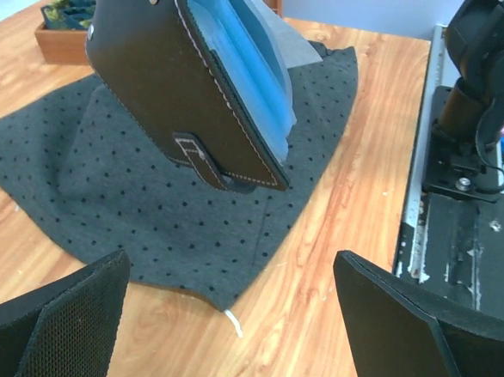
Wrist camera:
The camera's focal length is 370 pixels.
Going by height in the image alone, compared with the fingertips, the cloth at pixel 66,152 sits higher.
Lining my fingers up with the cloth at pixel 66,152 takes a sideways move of 7.3in left.
